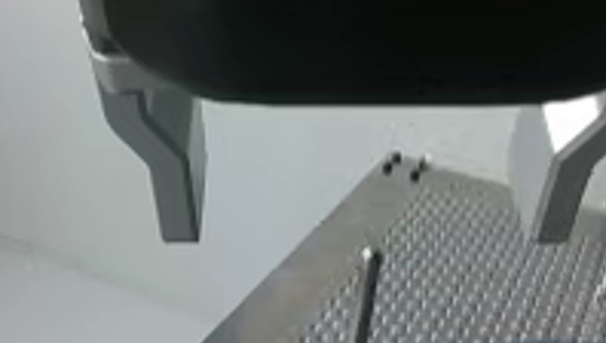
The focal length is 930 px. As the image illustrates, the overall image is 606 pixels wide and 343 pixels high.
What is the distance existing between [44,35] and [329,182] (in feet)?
1.991

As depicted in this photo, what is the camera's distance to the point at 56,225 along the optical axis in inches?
74.89

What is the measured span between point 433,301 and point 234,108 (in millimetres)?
921

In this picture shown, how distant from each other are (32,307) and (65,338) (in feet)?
0.408

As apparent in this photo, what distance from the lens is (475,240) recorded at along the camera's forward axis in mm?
851

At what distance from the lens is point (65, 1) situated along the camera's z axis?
1.676 m

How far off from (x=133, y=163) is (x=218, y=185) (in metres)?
0.185

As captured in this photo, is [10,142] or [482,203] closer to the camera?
[482,203]

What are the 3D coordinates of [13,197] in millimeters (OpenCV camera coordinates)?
(-600, 54, 1925)

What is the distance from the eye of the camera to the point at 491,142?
143.8 centimetres

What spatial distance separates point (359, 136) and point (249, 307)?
850 mm

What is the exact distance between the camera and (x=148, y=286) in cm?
186.0

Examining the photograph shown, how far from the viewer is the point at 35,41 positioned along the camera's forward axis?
1742 millimetres

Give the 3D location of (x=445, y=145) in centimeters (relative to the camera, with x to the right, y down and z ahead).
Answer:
(22.6, -4.1, 147.4)

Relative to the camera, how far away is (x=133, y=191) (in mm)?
1787

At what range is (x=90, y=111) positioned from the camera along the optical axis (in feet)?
5.756

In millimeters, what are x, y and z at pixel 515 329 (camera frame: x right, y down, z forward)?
(166, 123, 728)

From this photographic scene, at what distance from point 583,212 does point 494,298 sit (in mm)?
214

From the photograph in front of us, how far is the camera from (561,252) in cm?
85.0
